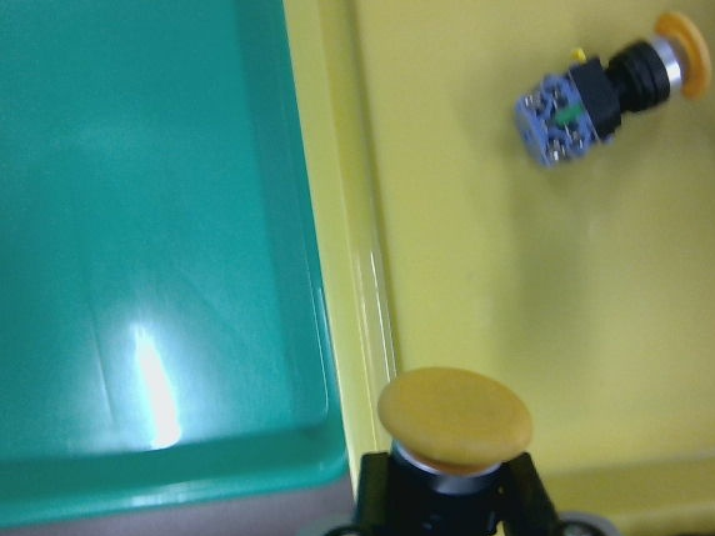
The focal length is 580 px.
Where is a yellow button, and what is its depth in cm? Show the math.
Pixel: (454, 417)
Endpoints: (385, 388), (523, 450)
Size in the image = √((523 - 385)² + (450 - 388)²) = 151 px
Actual size ≈ 4.0 cm
Depth = focal length · actual size / size in the image = 580 · 4.0 / 151 = 15.4 cm
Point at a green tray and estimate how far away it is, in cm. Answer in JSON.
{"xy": [168, 367], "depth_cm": 28.2}
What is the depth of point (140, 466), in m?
0.277
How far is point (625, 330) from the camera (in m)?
0.283
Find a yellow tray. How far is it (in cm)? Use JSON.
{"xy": [620, 282], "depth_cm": 28.0}
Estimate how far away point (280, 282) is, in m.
0.279
